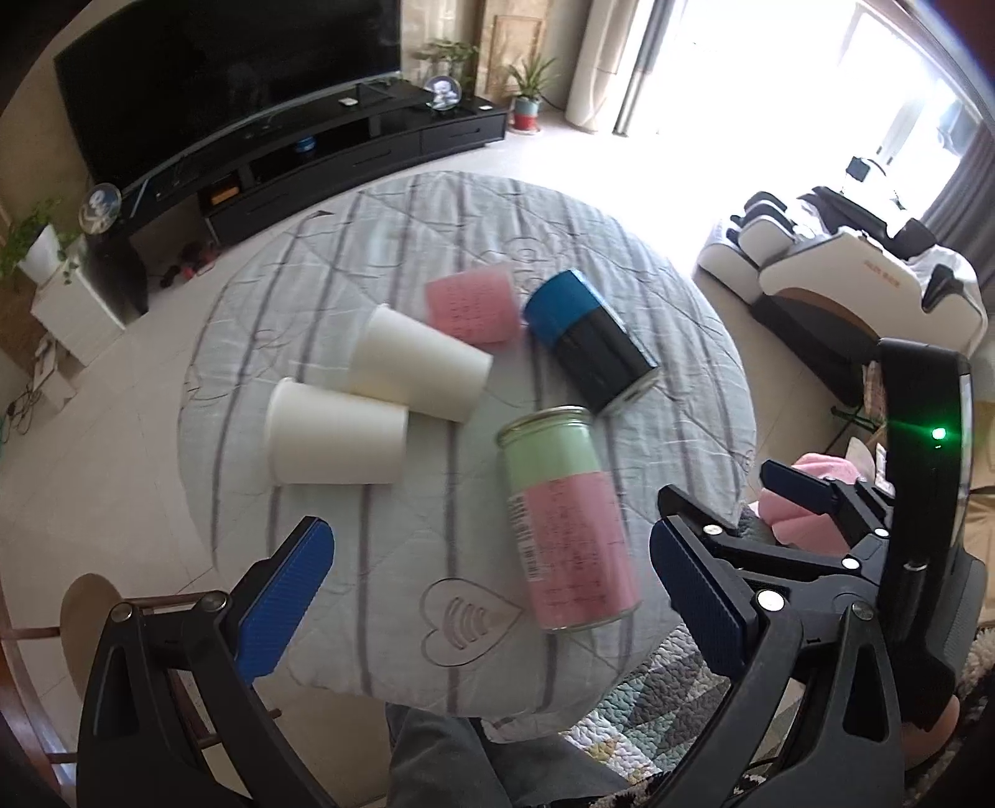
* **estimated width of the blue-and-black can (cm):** 5.8
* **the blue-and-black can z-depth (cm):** 26.1
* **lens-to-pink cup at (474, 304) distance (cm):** 27.5
